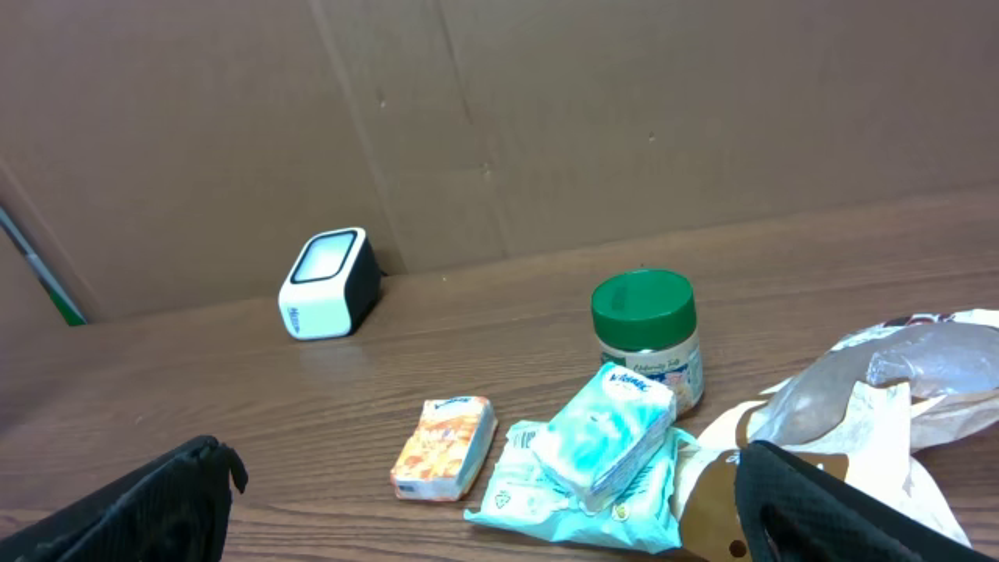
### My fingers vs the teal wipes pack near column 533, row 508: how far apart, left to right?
0.020 meters to the right.

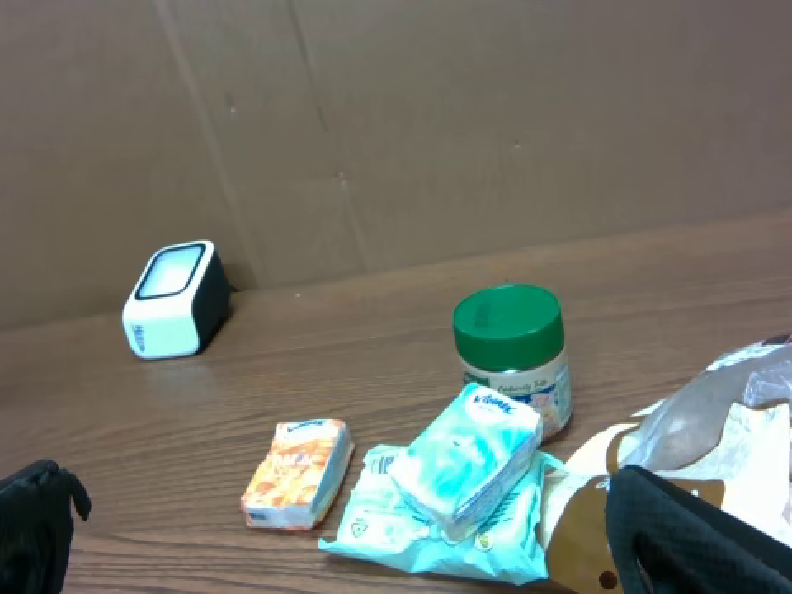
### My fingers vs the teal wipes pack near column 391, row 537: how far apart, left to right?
0.020 meters to the right.

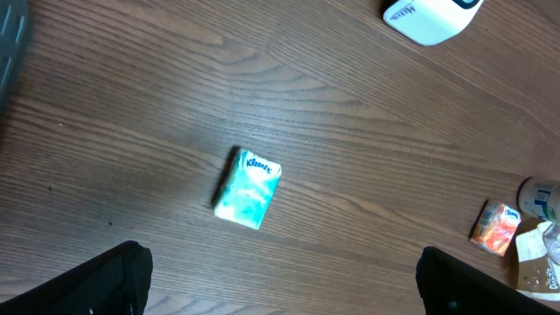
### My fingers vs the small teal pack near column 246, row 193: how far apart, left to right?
0.035 meters to the left.

